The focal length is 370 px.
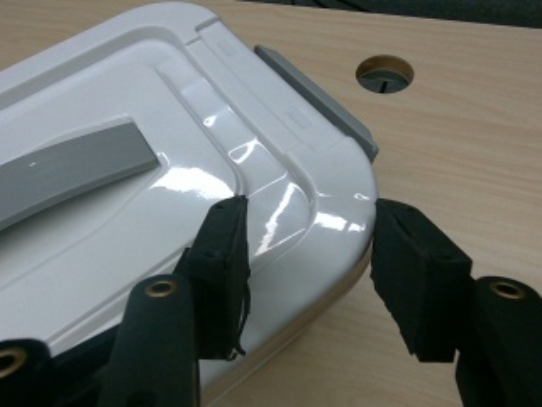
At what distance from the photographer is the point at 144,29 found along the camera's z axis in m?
0.182

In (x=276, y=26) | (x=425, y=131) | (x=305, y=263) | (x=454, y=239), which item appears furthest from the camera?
(x=276, y=26)

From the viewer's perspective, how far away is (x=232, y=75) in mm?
150

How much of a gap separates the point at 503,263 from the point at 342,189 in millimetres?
185

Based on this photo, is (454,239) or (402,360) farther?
(454,239)

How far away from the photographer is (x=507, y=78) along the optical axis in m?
0.302

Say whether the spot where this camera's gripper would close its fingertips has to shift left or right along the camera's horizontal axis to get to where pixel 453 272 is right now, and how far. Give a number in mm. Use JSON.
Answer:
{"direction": "right", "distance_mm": 23}

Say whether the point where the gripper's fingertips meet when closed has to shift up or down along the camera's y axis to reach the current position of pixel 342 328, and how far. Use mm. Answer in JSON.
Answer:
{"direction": "down", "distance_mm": 69}

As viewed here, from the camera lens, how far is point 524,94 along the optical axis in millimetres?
292

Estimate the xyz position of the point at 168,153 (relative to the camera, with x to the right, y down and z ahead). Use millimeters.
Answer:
(-36, -17, 129)

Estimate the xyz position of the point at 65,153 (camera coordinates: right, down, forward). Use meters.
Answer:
(-0.069, -0.017, 0.125)

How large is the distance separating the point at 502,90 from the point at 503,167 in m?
0.078

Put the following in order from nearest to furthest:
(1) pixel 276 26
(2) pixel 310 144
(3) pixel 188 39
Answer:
(2) pixel 310 144 → (3) pixel 188 39 → (1) pixel 276 26

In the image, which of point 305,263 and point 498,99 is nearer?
point 305,263

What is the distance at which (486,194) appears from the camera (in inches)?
9.93

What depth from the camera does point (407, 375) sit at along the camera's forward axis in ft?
0.670

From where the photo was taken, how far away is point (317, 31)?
0.366 metres

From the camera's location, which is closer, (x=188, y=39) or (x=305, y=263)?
(x=305, y=263)

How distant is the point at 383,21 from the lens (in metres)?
0.361

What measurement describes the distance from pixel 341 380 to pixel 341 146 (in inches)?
6.06

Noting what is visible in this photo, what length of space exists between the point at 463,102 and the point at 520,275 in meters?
0.147

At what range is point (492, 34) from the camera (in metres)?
0.331

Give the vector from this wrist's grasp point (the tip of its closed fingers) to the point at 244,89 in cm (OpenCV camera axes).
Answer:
(-2.1, -5.0, 2.9)

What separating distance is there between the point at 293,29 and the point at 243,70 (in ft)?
0.827

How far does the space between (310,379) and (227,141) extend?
0.500 ft

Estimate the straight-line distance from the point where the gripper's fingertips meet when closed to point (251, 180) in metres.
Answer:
0.022

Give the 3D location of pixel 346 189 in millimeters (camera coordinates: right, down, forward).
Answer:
(20, -4, 99)
